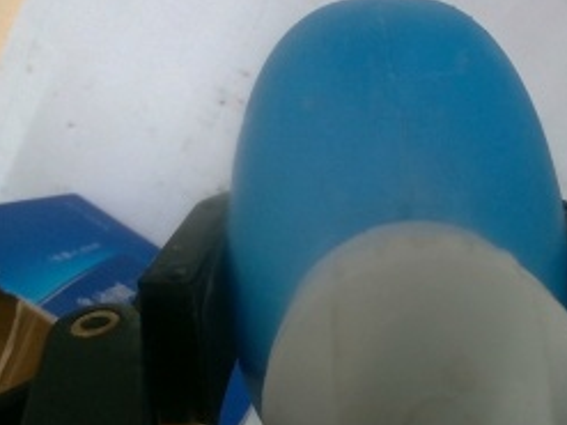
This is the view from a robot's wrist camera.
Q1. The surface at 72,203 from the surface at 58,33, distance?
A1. Roughly 15.5 cm.

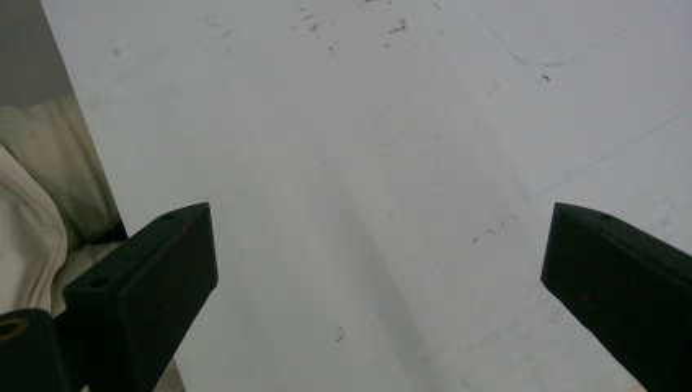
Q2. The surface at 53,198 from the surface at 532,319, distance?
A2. Roughly 47.7 cm.

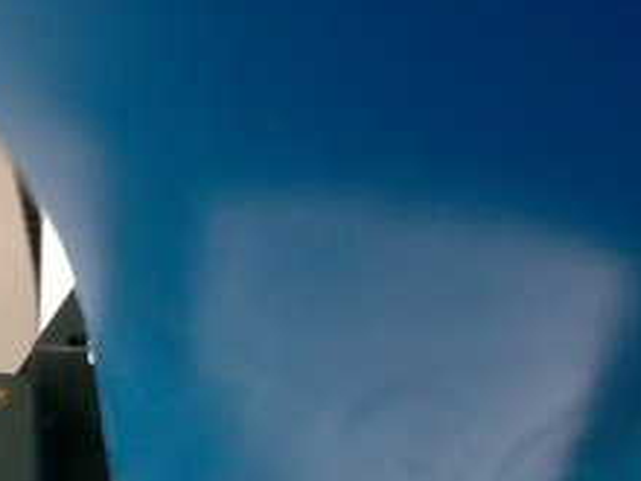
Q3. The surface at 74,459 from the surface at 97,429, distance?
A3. Roughly 0.5 cm.

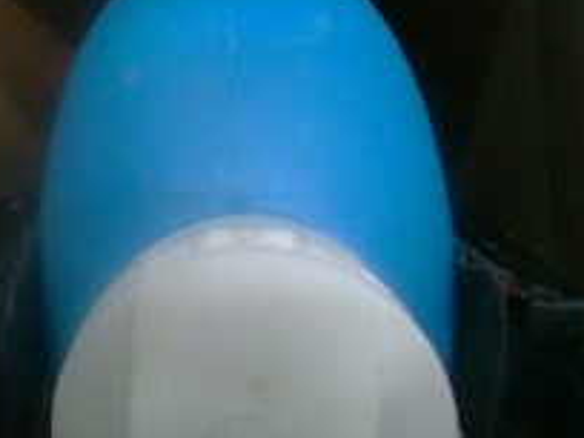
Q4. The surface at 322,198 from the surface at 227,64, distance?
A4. Roughly 1.9 cm.

